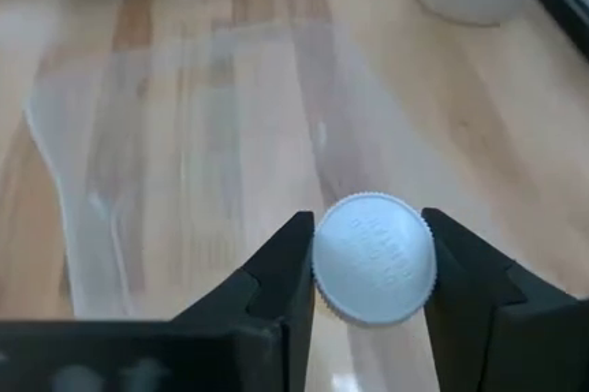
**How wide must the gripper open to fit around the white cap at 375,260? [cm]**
2.3 cm

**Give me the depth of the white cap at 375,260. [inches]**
3.3 in

